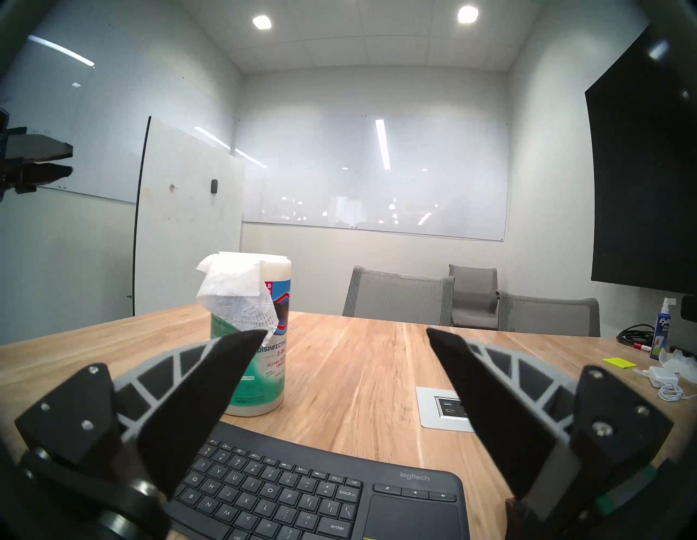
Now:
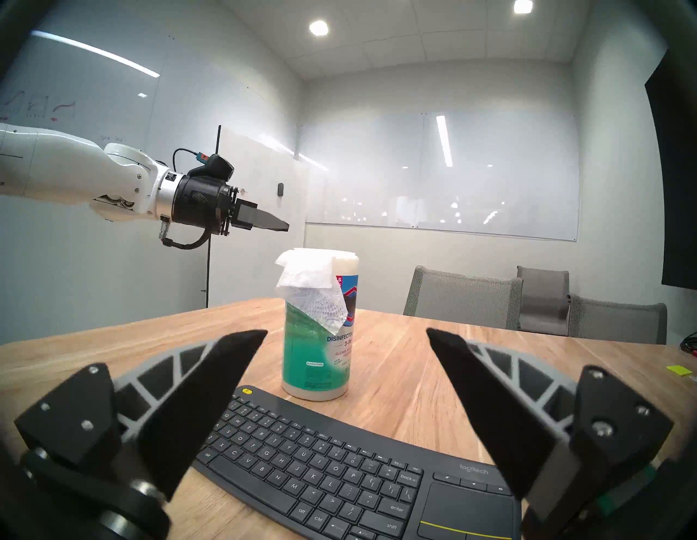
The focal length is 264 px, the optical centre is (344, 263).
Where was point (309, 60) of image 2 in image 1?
[250, 53]
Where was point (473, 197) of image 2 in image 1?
[408, 199]
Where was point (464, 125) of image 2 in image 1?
[403, 128]
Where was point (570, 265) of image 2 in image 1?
[497, 263]
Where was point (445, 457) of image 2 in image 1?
[385, 466]
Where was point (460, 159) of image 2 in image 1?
[397, 162]
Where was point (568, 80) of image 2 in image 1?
[504, 89]
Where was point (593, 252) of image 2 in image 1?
[520, 250]
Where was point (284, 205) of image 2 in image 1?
[218, 202]
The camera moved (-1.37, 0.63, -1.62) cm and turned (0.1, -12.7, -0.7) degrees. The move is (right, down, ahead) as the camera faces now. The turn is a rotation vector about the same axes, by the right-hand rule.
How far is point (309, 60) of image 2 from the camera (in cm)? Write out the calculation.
Match in image 1: (250, 53)
Lens distortion: too large to triangulate
Estimated depth ≈ 275.2 cm
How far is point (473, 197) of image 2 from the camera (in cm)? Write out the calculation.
Match in image 1: (408, 199)
Lens distortion: small
Without the rotation = (408, 199) rotated by (-0.1, 12.7, 0.7) degrees = (475, 195)
Shift in x = 475 - 473 = 2 px, too small to triangulate
Estimated depth ≈ 243.3 cm
